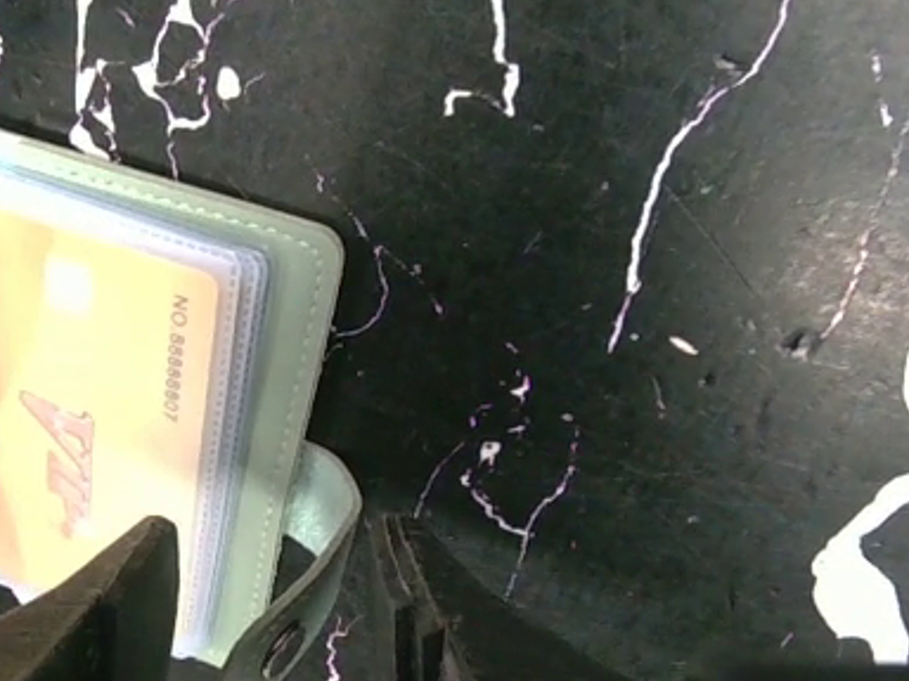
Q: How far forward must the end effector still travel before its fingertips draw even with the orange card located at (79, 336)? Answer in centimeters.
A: 3cm.
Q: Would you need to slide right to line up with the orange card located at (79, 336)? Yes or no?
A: No.
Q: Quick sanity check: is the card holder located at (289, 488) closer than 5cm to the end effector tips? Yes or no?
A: Yes.
